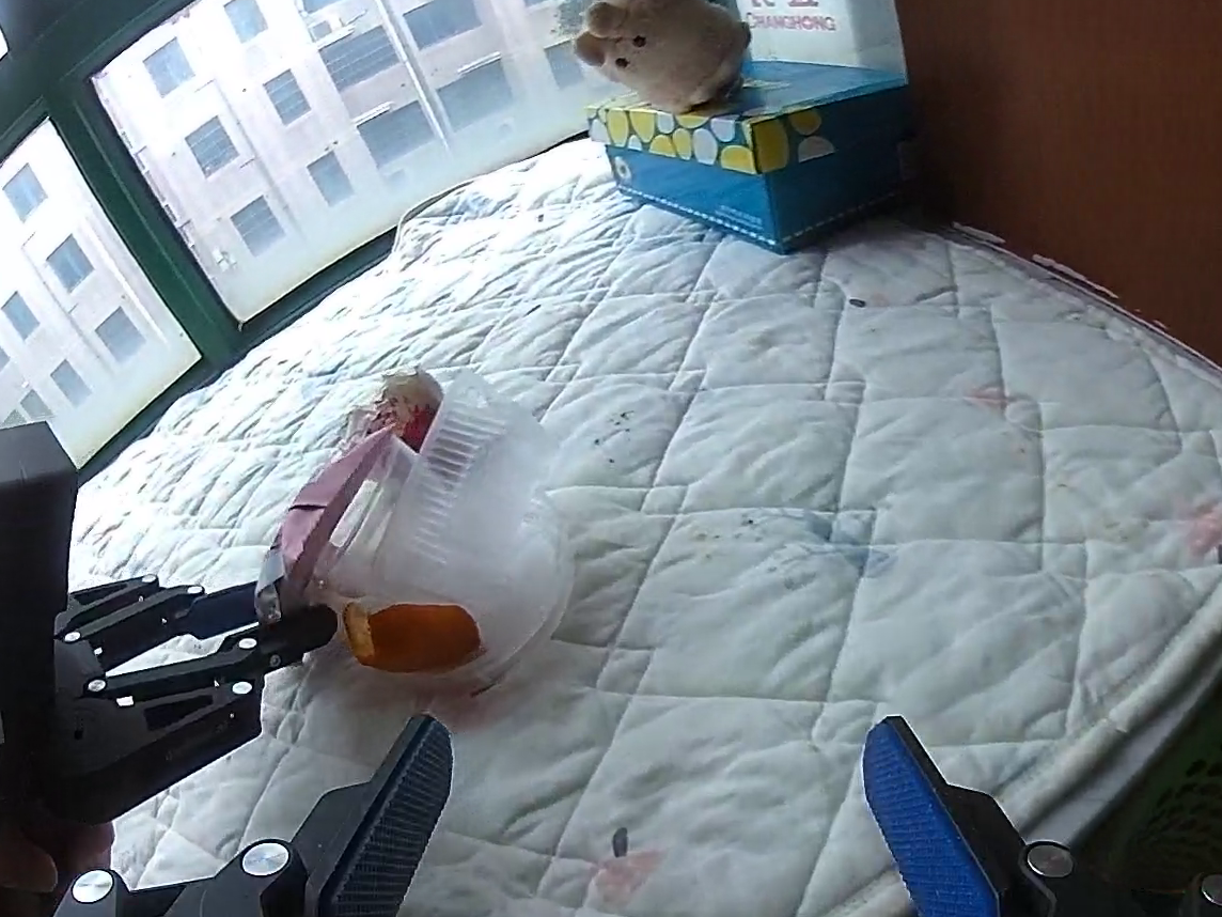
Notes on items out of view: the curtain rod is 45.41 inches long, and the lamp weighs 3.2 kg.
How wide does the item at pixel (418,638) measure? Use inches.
1.0

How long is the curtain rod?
45.41 inches

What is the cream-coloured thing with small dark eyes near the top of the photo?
A stuffed toy animal

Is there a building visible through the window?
Yes, a building with many windows can be seen outside.

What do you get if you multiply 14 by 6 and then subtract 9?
75

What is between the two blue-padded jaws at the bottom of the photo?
Nothing, they are open and empty

